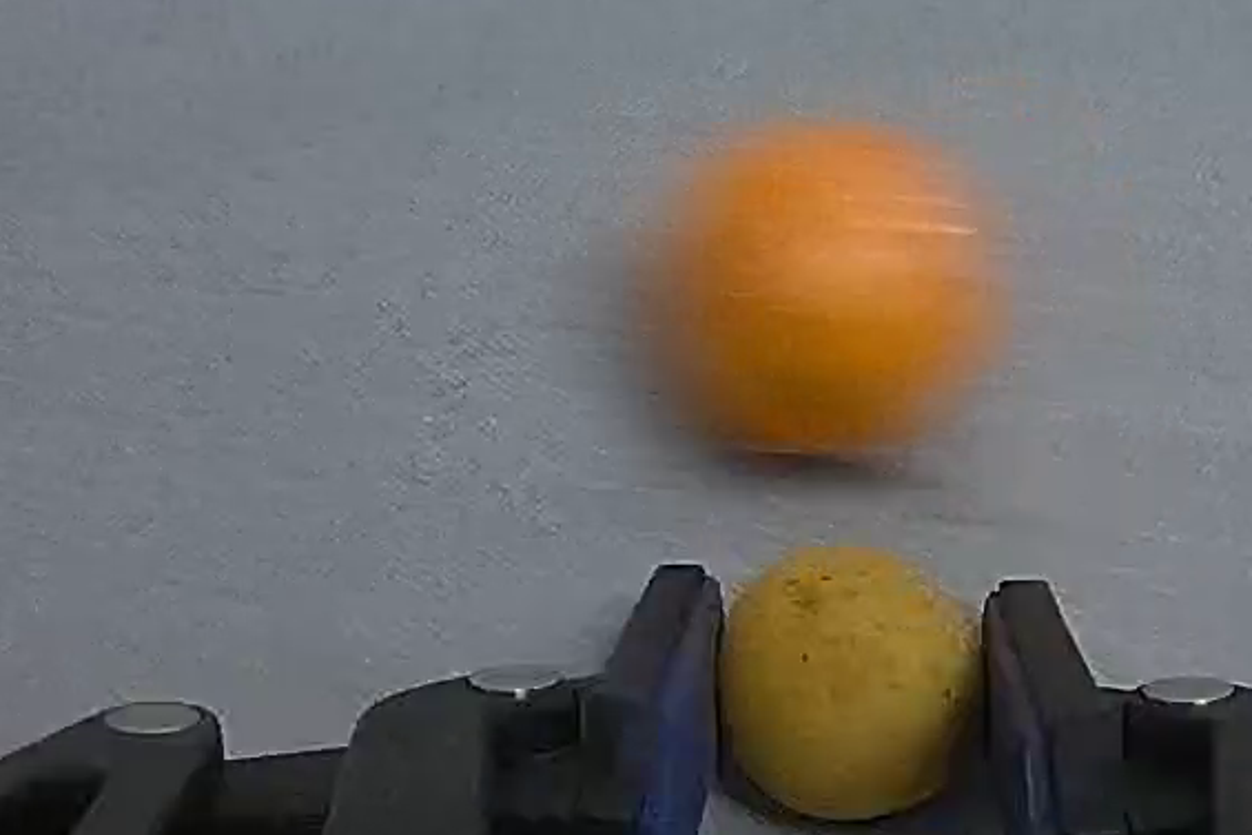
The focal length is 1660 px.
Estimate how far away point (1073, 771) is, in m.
0.099
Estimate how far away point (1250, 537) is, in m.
0.177
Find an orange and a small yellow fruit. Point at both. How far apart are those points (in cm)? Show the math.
Orange: pixel (825, 291), depth ≈ 17.3 cm
Small yellow fruit: pixel (847, 678), depth ≈ 12.6 cm
Difference in the image plane ≈ 2.9 cm
Depth difference = 17.3 − 12.6 = 4.7 cm
Total distance = √(difference in the image plane² + depth difference²) = √(2.9² + 4.7²) = 5.5 cm
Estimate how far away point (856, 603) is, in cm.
13.0
